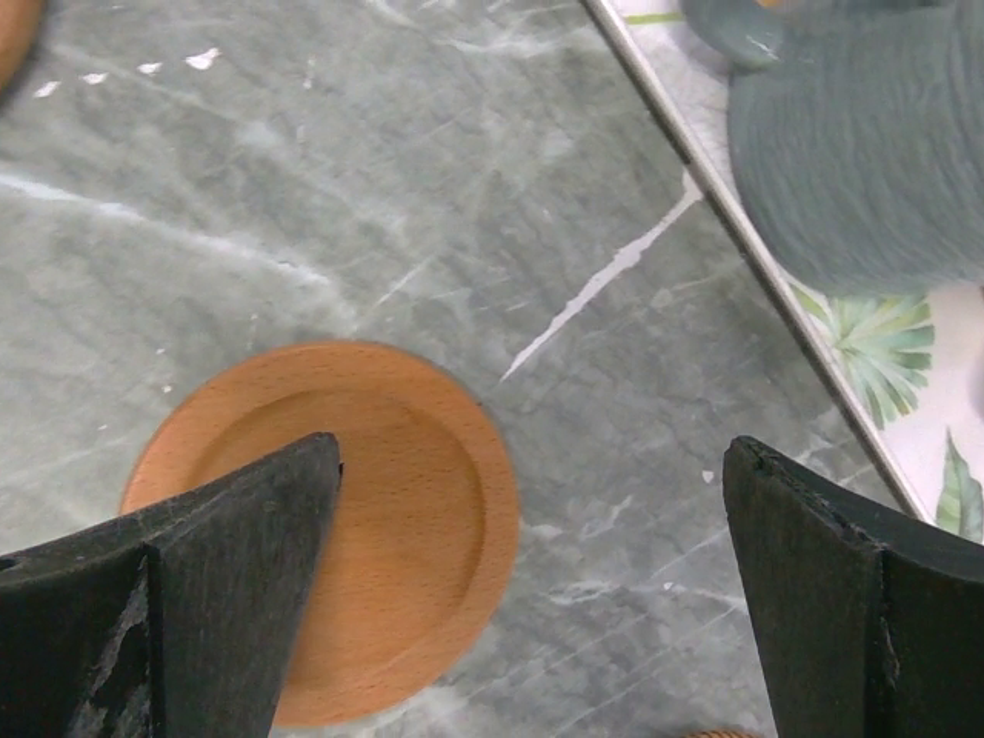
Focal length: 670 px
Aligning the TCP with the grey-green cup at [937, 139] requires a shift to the right.
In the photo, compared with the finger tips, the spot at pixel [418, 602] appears lower.
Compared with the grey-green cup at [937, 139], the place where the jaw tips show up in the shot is lower.
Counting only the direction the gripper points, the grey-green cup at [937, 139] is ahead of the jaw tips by 4.8 centimetres.
